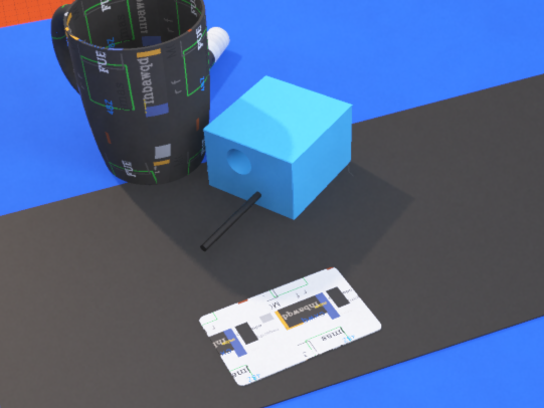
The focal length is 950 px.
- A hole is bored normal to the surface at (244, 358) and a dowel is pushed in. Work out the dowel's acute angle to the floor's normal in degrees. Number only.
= 0
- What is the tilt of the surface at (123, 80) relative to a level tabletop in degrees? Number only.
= 89
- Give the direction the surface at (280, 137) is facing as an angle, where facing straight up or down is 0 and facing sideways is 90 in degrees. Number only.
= 0
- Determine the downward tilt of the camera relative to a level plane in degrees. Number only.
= 41
